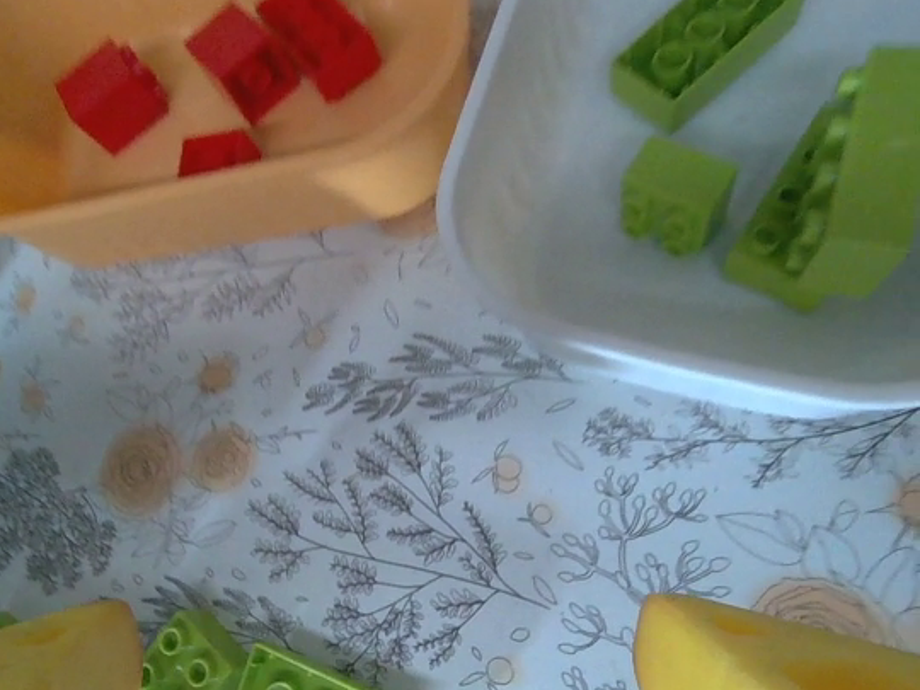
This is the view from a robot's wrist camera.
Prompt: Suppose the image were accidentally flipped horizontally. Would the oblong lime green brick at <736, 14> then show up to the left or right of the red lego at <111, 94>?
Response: Left

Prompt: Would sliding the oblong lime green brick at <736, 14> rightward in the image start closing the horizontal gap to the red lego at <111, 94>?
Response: No

